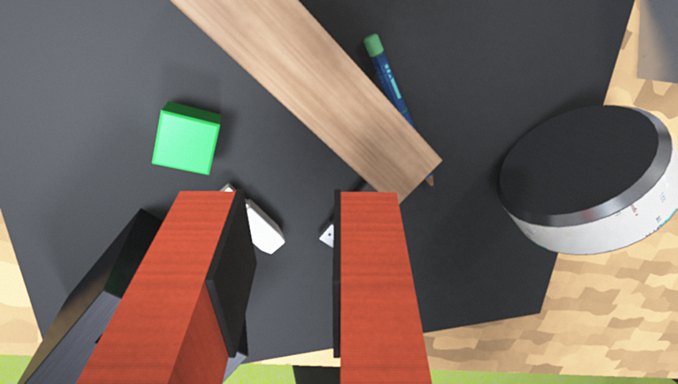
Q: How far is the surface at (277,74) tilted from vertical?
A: 90°
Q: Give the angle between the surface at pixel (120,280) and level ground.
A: 90°
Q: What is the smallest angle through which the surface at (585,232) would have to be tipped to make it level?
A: 40°
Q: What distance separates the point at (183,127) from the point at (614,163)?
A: 20.4cm
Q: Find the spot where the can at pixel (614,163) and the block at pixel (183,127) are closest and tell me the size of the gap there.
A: 16.0cm
